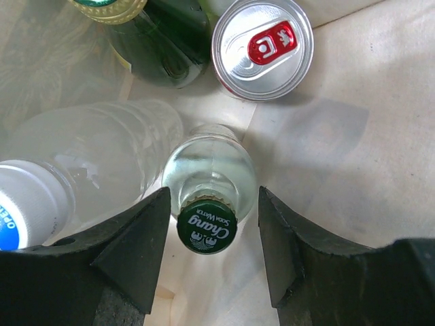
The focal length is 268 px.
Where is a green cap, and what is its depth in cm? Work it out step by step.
Pixel: (207, 225)
Endpoints: (177, 226), (236, 226)
Size in the image = 236 − 177 = 59 px
Real size ≈ 2.7 cm
Depth = focal length × real size ÷ size in the image = 268 × 2.7 ÷ 59 = 12.3 cm
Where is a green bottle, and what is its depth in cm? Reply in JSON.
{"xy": [159, 33], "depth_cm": 12.8}
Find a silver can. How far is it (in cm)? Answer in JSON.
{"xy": [262, 47], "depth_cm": 13.3}
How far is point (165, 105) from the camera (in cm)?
26.1
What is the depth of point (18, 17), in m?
0.103
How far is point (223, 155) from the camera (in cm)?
16.2
